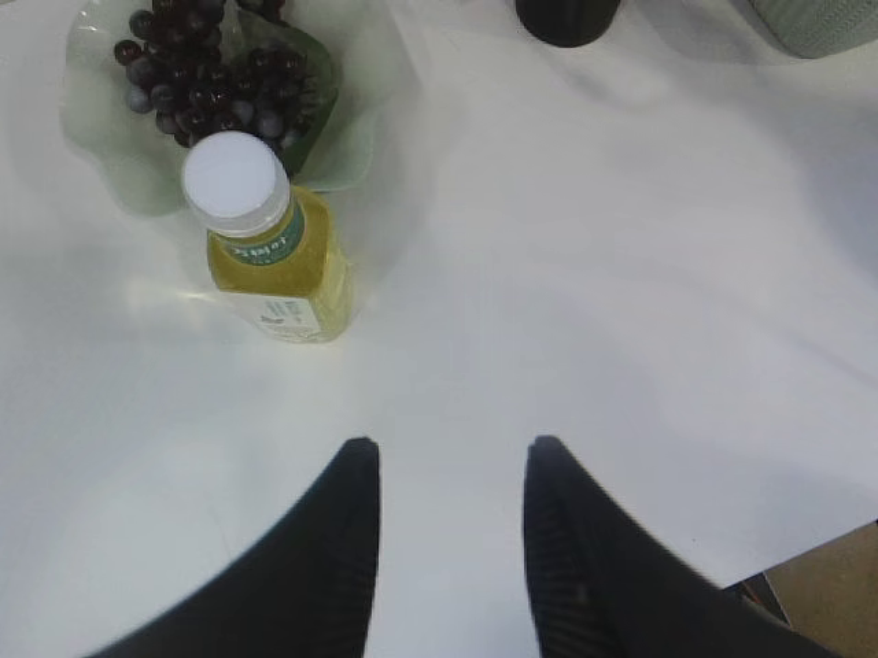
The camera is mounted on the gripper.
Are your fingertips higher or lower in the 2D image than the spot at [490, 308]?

Lower

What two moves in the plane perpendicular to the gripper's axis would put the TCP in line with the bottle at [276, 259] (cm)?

Left by 8.1 cm / down by 2.2 cm

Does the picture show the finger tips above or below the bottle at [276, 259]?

Below

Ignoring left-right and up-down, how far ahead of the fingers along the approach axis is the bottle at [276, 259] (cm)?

20.5 cm

